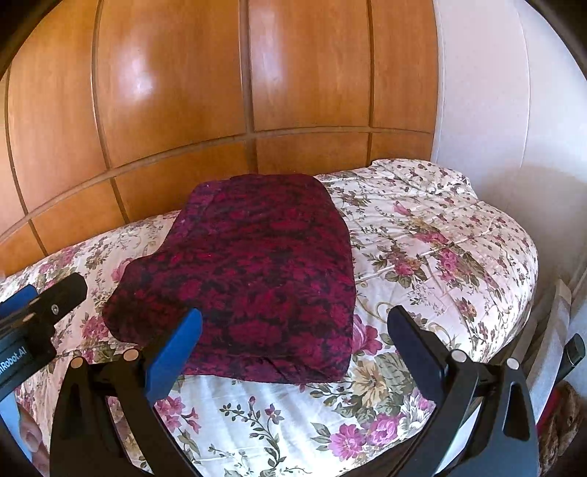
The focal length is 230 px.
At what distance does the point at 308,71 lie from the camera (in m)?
0.470

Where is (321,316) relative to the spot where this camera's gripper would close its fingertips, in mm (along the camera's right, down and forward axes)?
(16, 8, 7)

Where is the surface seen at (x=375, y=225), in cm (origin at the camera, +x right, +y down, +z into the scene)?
(14.8, -3.6, 39.3)

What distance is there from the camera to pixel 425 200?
499 millimetres

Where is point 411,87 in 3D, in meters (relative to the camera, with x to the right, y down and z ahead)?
(0.433, -0.582, 0.591)

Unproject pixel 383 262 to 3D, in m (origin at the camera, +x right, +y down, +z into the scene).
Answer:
(0.128, 0.024, 0.303)

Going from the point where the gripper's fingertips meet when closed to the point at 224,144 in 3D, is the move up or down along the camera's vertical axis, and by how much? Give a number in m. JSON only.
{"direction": "up", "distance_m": 0.294}

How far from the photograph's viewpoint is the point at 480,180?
0.643 metres

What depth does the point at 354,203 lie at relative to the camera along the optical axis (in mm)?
464

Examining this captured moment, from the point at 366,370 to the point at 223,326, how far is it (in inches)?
5.24

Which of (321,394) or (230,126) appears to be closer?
(321,394)

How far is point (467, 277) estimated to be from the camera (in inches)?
10.40

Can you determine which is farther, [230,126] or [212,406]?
[230,126]

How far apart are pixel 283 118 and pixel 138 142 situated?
38.2 centimetres

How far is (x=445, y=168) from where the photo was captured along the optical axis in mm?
582

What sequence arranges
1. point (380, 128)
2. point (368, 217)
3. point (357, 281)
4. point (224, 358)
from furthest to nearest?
point (380, 128)
point (368, 217)
point (357, 281)
point (224, 358)

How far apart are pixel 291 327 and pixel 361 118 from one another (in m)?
0.691

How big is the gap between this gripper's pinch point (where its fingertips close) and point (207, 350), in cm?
6.9

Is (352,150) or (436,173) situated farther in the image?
(352,150)

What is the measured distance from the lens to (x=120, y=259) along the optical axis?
0.969 feet

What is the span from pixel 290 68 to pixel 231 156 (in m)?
0.287

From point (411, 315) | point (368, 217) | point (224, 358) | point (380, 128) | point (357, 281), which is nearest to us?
point (224, 358)

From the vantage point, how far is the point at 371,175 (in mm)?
599

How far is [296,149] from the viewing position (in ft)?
1.956

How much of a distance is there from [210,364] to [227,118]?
0.534 m

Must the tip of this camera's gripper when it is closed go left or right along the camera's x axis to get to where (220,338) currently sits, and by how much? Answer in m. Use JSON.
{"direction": "left", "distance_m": 0.048}

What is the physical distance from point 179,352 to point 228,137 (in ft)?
1.789
